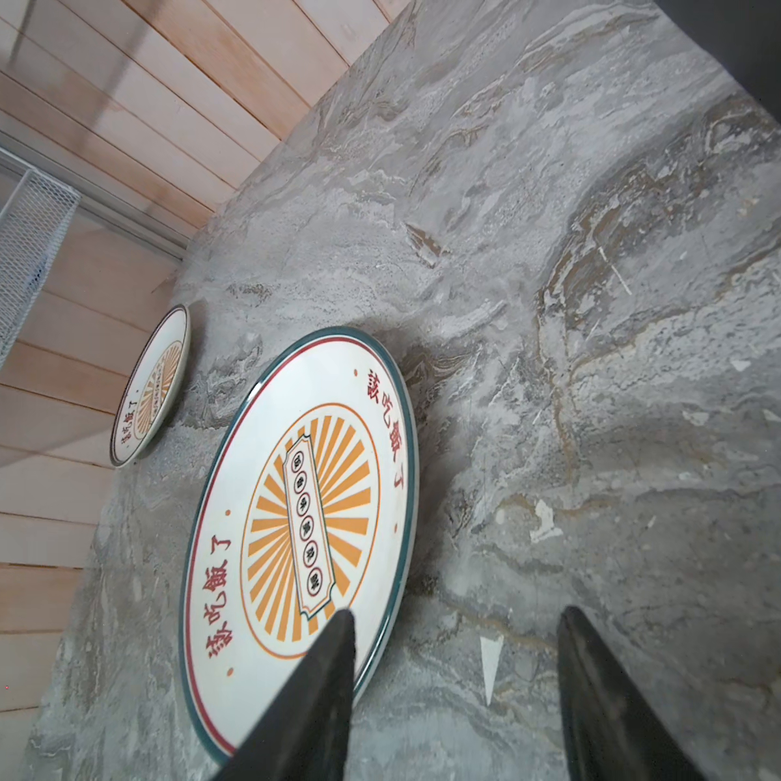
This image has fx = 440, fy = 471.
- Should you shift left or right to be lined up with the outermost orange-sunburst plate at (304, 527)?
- Confirmed: left.
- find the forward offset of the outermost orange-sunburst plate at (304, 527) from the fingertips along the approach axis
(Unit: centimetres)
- Estimated 11.9 centimetres.
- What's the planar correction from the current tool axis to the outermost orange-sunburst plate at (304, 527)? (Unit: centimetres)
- You'd move 7.9 centimetres left and 8.5 centimetres down.
